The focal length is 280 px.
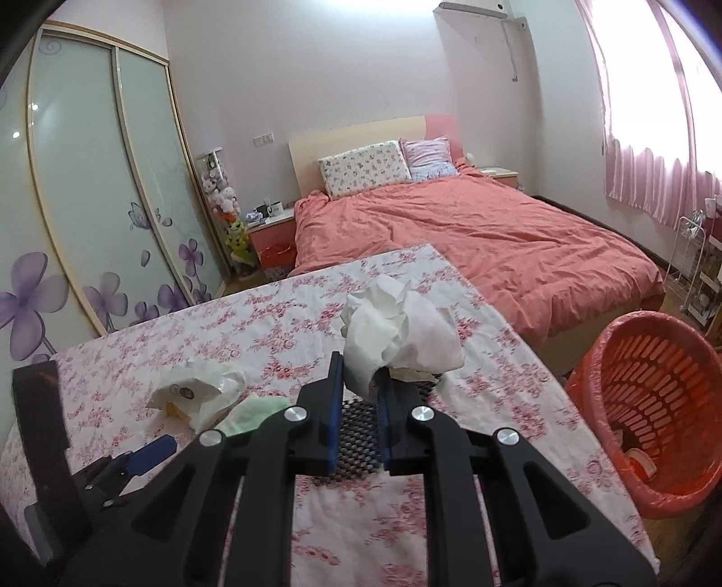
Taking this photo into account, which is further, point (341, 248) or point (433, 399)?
point (341, 248)

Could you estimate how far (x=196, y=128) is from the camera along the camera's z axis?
1825 millimetres

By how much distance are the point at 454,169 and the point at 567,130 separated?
142.7cm

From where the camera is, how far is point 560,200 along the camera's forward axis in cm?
230.4

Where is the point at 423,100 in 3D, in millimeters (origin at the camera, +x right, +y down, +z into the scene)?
(588, -1786, 2038)

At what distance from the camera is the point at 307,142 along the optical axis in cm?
203.9

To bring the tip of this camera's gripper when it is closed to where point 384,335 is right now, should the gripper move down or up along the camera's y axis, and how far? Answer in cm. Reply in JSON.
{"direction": "up", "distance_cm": 2.1}

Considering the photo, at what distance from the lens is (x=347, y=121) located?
2.07 meters

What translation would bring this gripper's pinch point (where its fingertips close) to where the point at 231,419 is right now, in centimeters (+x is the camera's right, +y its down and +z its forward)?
(-11.6, 7.6, 8.5)

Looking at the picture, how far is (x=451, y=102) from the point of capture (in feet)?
6.78

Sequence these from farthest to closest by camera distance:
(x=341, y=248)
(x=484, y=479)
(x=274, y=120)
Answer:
(x=274, y=120) > (x=341, y=248) > (x=484, y=479)

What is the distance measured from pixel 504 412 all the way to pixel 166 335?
0.52m

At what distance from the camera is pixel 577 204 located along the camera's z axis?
2076 millimetres

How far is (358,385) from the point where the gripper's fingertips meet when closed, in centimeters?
2.5

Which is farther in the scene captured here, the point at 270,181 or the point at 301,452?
the point at 270,181

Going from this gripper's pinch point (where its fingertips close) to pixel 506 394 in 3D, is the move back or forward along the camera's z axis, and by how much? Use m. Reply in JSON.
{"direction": "forward", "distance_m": 0.085}

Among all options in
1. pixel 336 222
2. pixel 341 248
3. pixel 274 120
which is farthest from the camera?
pixel 274 120

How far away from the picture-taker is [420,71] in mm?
1883

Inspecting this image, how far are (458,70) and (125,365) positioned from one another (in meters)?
3.08

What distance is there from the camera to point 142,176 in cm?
123.6

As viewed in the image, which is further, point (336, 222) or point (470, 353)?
point (336, 222)

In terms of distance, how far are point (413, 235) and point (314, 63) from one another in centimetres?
190.5

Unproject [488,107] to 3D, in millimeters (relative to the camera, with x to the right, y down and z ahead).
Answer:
(1313, -1902, 2110)

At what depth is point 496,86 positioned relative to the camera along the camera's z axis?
6.525 feet

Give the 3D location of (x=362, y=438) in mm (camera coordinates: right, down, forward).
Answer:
(2, 118, 209)

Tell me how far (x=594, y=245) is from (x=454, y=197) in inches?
37.77

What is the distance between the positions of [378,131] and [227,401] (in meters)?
2.38
